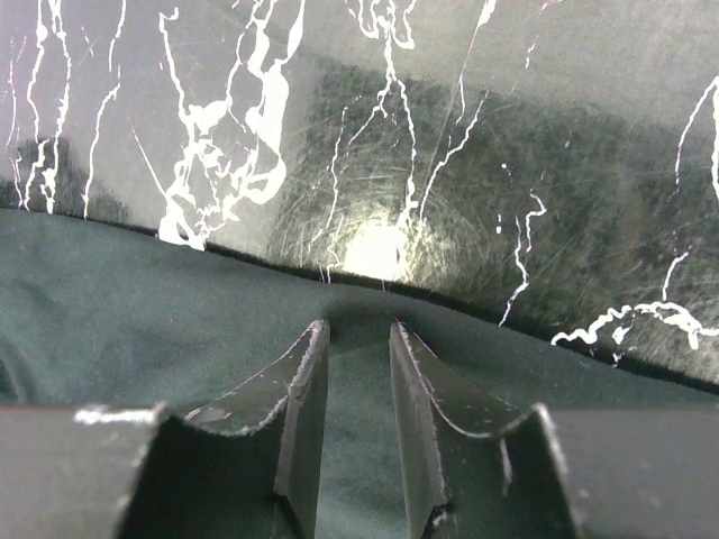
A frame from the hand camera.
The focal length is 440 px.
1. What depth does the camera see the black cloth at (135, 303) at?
20.1cm
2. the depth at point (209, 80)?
17.2cm
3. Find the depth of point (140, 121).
19.0cm
